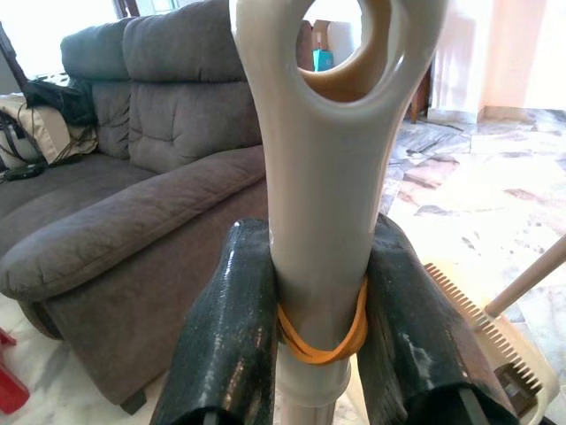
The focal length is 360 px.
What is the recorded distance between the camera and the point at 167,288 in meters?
0.861

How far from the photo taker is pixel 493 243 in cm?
134.5

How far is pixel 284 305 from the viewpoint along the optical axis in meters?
0.073

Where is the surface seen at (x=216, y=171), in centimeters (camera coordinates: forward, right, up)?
(91.3, -17.5, 10.0)

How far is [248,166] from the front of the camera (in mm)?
955

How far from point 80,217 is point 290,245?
2.907ft

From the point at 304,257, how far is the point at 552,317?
126.4cm

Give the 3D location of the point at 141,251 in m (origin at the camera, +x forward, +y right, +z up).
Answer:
(0.808, -0.321, -0.090)

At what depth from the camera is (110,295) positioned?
78.7cm

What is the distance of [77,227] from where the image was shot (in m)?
0.789

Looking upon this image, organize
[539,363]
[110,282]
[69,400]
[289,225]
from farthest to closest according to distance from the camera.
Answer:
[69,400]
[110,282]
[539,363]
[289,225]

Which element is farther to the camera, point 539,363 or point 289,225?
point 539,363

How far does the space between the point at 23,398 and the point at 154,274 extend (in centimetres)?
62.0

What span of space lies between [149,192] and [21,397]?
2.398 ft

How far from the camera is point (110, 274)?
2.565 ft

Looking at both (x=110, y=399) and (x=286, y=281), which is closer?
(x=286, y=281)

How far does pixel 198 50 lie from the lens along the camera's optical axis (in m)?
0.984

